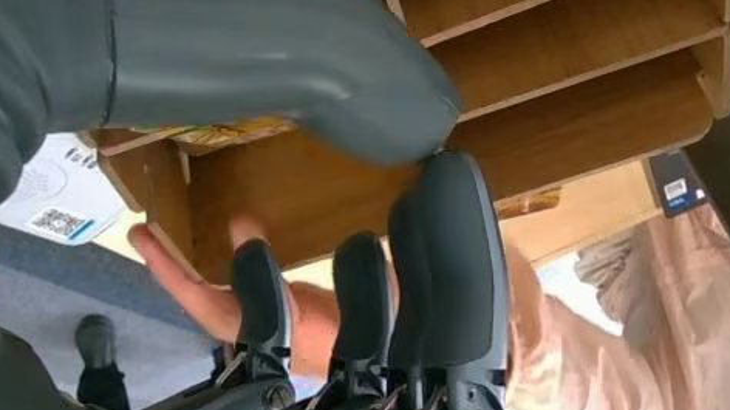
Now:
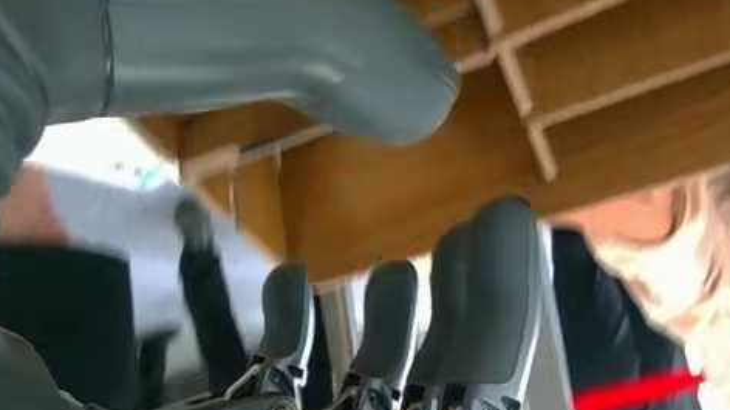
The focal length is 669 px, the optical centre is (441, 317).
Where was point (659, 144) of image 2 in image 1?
[538, 155]
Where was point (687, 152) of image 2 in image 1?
[559, 160]
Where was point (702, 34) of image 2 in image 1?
[564, 61]
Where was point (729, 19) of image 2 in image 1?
[583, 50]
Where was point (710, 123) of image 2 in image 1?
[578, 138]
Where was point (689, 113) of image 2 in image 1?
[560, 132]
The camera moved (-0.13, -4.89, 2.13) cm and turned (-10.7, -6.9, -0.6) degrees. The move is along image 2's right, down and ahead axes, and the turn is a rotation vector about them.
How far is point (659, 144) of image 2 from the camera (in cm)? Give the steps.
Same point in image 1: (538, 155)
Lens distortion: small
Without the rotation = (538, 155) rotated by (10.7, 6.9, 0.6) degrees = (635, 10)
Shift in y = 10 - 144 = -134 px
Pixels from centre = 10 - 317 = -307 px
Depth = (focal length · move down - pixels from centre · move ahead) / shift = (669 · (-4.89) - (-307) · 2.13) / (-134) = (-3271.41 - (-653.91)) / (-134) = -2617.5 / (-134) = 19.5 cm
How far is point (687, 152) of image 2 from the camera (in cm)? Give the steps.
Same point in image 1: (559, 160)
Lens distortion: small
Without the rotation = (559, 160) rotated by (10.7, 6.9, 0.6) degrees = (658, 15)
Shift in y = 15 - 152 = -137 px
Pixels from centre = 15 - 317 = -302 px
Depth = (focal length · move down - pixels from centre · move ahead) / shift = (669 · (-4.89) - (-302) · 2.13) / (-137) = (-3271.41 - (-643.26)) / (-137) = -2628.15 / (-137) = 19.2 cm
